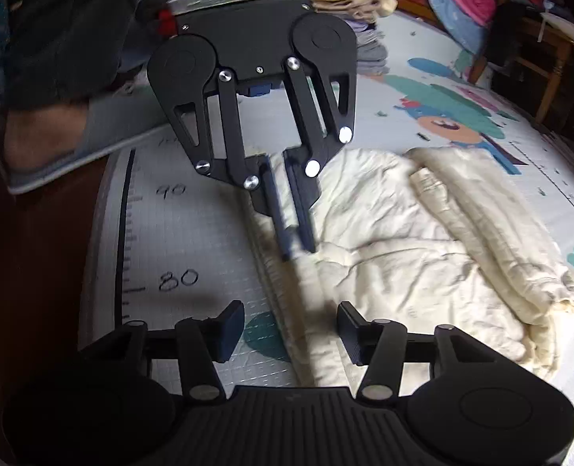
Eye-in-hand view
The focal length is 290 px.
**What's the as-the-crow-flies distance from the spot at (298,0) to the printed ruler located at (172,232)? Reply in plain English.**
Around 0.193 metres, point to point.

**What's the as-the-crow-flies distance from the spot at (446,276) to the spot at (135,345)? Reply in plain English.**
Around 0.212 metres, point to point.

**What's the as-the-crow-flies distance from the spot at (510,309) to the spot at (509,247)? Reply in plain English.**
Around 0.056 metres, point to point.

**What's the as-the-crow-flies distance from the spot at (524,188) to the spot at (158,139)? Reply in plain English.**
Around 0.585 metres, point to point.

